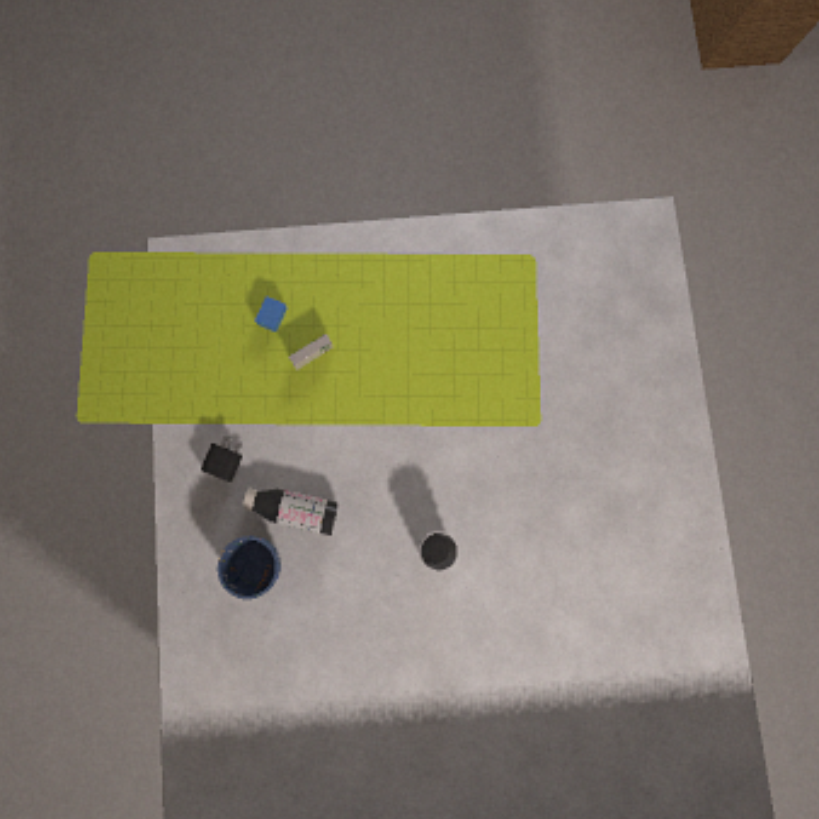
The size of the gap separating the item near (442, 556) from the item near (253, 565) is 18.3 centimeters.
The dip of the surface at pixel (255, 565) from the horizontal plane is 0°.
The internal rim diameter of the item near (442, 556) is 4.7 centimeters.
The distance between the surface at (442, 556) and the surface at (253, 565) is 26.2 centimeters.
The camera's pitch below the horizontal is 82°.
